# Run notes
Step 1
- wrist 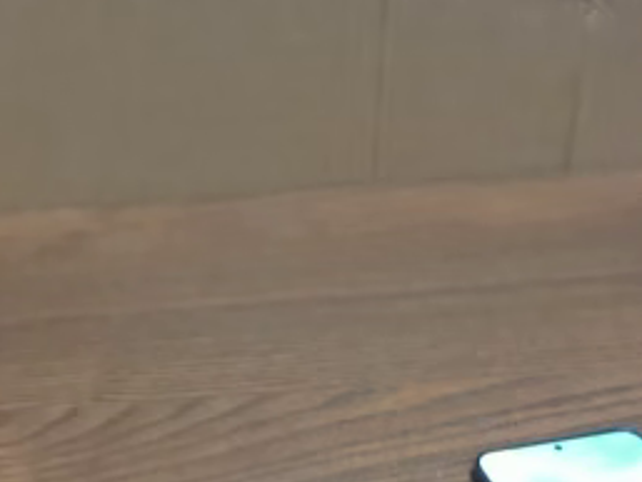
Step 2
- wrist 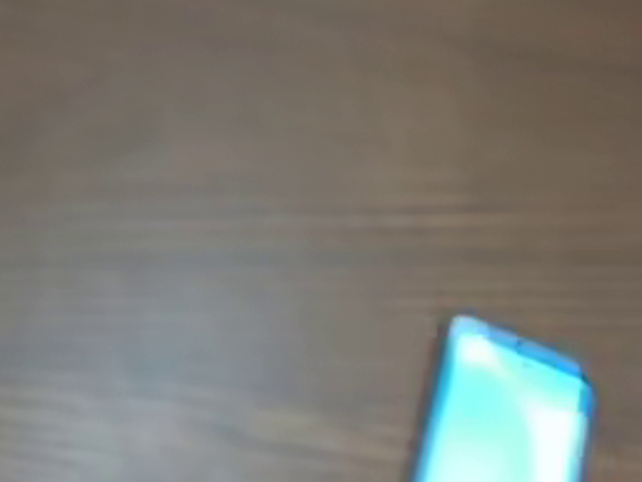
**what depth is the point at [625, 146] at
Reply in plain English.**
The point at [625, 146] lies at roughly 19.1 inches from the camera.

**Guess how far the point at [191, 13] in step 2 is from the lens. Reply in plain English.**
From where the picture was taken, the point at [191, 13] in step 2 is about 15.8 inches away.

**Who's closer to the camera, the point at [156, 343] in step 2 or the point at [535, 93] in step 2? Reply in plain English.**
Of the point at [156, 343] in step 2 and the point at [535, 93] in step 2, the shallower in depth is the point at [156, 343] in step 2.

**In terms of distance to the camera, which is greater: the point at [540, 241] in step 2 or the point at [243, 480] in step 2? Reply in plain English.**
As for the point at [540, 241] in step 2 and the point at [243, 480] in step 2, the farther away is the point at [540, 241] in step 2.

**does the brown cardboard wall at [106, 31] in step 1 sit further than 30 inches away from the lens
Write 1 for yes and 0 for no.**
0

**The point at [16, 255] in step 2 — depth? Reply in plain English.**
The point at [16, 255] in step 2 has a depth from the camera of 13.0 inches.

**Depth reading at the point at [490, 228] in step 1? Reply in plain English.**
The z-distance from the camera to the point at [490, 228] in step 1 is 22.4 inches.

